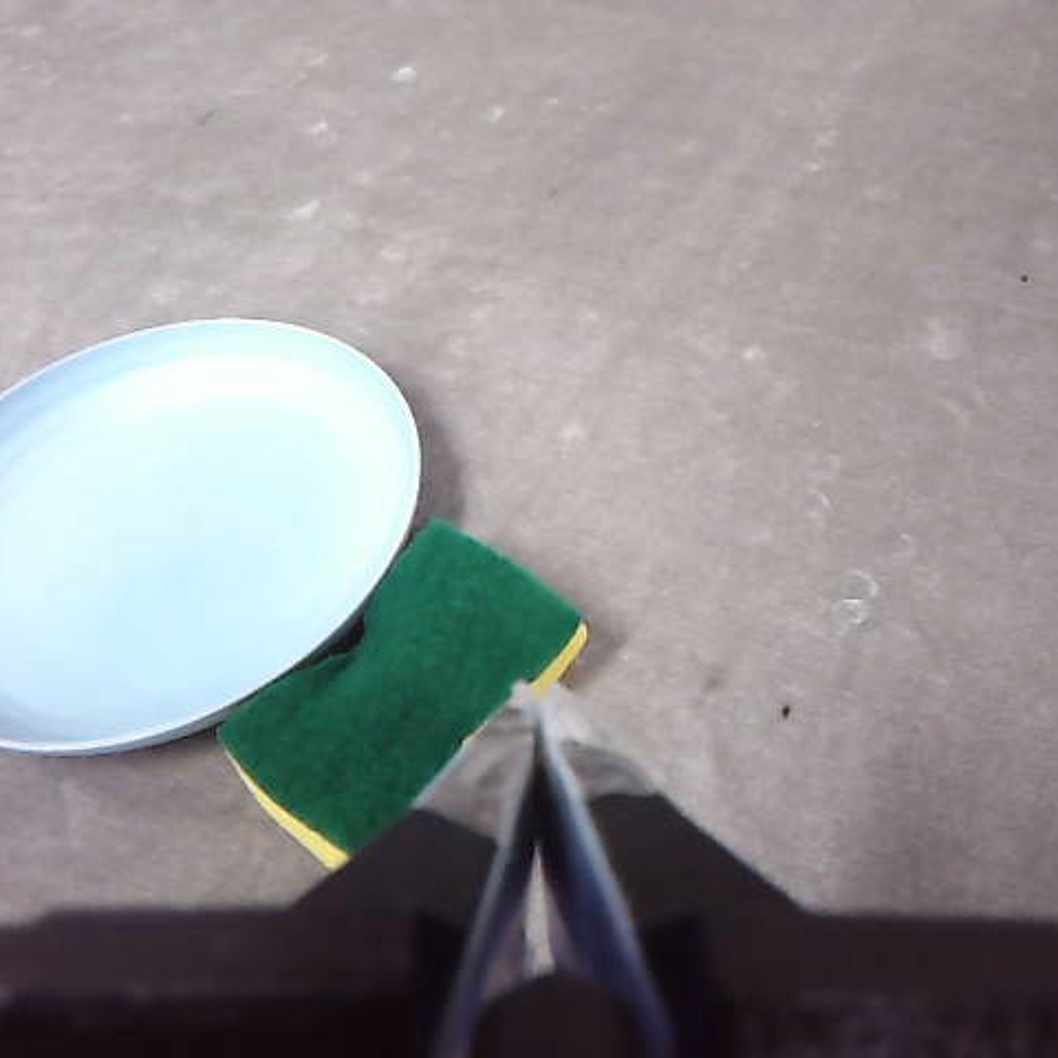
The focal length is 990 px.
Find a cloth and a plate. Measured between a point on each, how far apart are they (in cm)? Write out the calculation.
Cloth: at (402, 691), depth ~ 29.3 cm
Plate: at (148, 530), depth ~ 38.1 cm
Difference across the image ~ 11.9 cm
Depth difference = 38.1 - 29.3 = 8.8 cm
Total distance = sqrt(difference across the image**2 + depth difference**2) = sqrt(11.9**2 + 8.8**2) = 14.8 cm
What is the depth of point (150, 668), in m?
0.340
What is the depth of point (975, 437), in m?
0.372
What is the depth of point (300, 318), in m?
0.461
